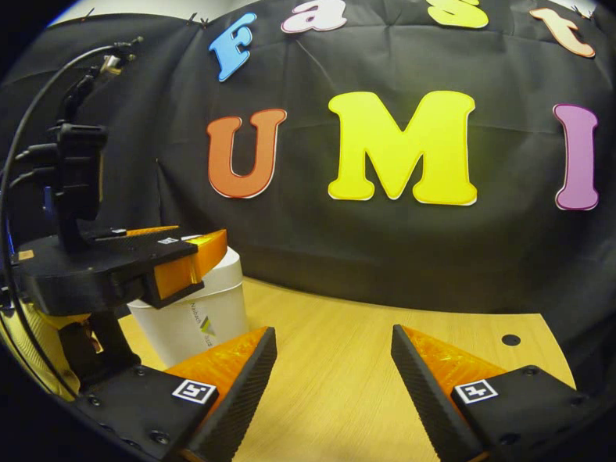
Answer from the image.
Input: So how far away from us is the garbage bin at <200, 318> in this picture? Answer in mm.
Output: 340 mm
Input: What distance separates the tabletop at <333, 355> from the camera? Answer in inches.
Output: 18.7 in
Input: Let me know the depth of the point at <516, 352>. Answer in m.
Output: 0.353 m
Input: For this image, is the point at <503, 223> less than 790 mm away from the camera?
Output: yes
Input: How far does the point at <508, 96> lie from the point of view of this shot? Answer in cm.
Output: 35.9 cm
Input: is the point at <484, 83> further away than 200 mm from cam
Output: yes
